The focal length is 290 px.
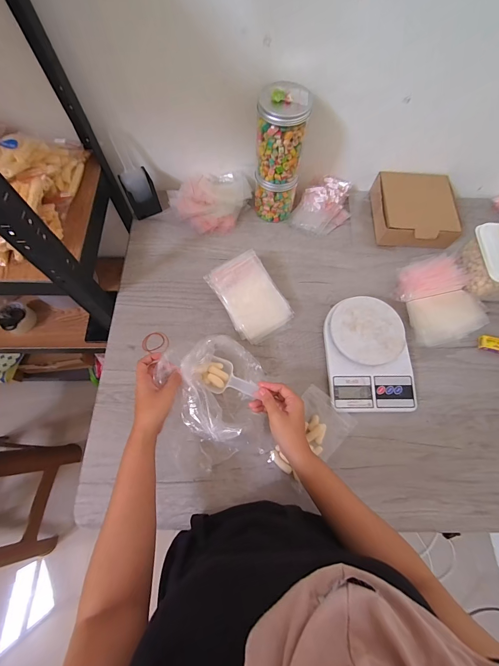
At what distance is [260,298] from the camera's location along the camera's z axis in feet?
1.901

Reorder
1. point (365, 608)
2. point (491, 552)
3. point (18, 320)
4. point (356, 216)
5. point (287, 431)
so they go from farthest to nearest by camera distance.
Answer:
point (491, 552), point (18, 320), point (356, 216), point (287, 431), point (365, 608)

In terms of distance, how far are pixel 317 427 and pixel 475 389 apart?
0.336 metres

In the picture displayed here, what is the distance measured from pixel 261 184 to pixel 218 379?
418 mm

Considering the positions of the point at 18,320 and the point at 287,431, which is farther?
the point at 18,320

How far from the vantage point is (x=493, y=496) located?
51.4 centimetres

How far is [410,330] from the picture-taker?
23.21 inches

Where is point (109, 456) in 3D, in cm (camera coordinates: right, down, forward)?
(-24.0, 21.1, 50.4)

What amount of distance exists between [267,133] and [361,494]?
629mm

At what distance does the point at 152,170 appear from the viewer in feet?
2.155

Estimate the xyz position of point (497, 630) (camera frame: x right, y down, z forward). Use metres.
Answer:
(0.855, 1.024, 1.015)

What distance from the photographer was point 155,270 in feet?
2.097

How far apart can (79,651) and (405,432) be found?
51.3cm

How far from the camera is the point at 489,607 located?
105.9cm

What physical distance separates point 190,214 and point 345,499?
60.9 centimetres

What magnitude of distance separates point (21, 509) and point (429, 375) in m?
1.573

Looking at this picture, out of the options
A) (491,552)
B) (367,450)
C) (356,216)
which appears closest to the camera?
(367,450)

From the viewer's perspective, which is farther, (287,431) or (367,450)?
(367,450)

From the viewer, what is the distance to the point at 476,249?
1.896 ft

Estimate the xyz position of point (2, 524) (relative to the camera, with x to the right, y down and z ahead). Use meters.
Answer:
(-0.970, 0.752, 1.156)

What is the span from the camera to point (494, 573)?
110.2cm

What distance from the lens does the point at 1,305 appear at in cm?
89.1

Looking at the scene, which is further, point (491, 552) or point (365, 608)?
point (491, 552)
